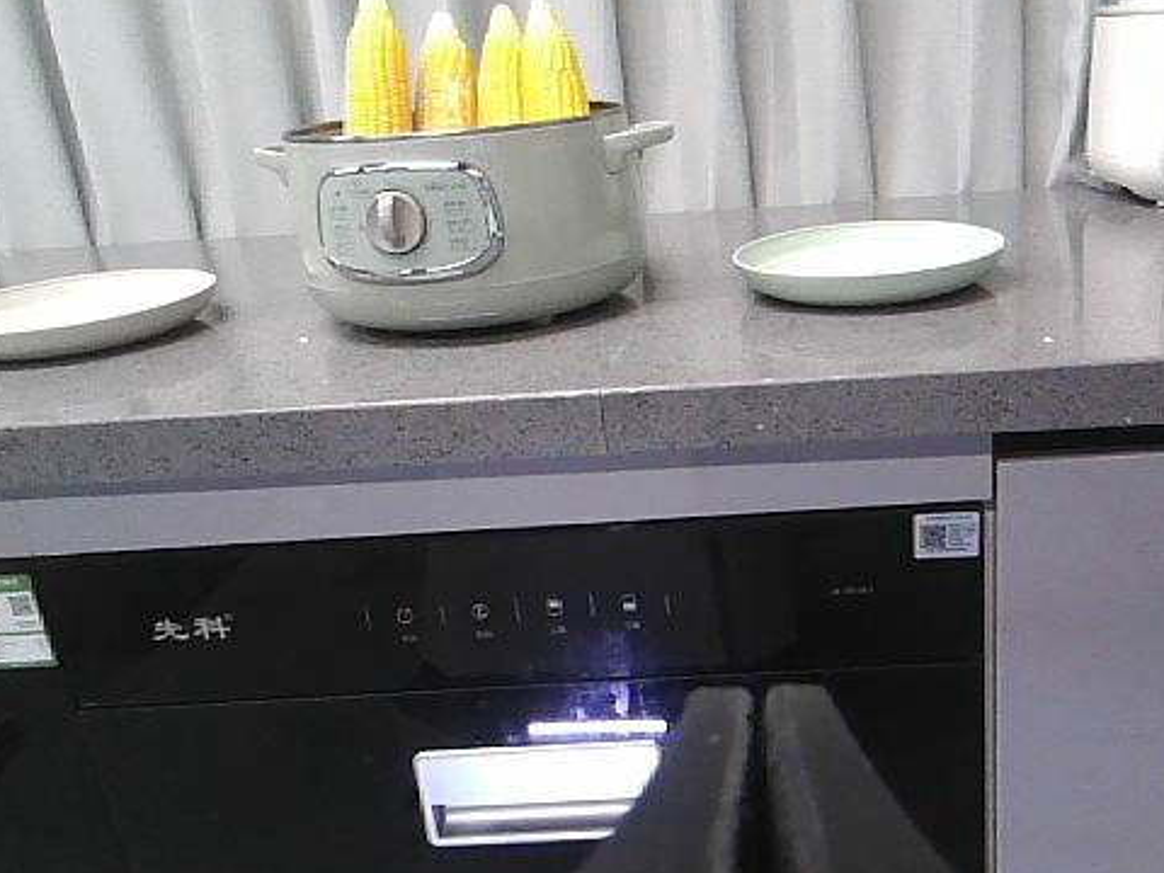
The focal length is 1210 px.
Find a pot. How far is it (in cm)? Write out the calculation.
Pixel: (495, 224)
Edges: (297, 232), (641, 207)
Apparent span = sqrt((641 - 297)^2 + (232 - 207)^2) = 345 px
True span: about 23.1 cm
Distance = focal length * true span / apparent span = 1210 * 23.1 / 345 = 81.0 cm
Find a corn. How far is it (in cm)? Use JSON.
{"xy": [377, 47], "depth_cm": 88.4}
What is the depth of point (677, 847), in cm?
8.7
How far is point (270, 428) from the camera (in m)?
0.706
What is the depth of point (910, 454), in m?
0.714
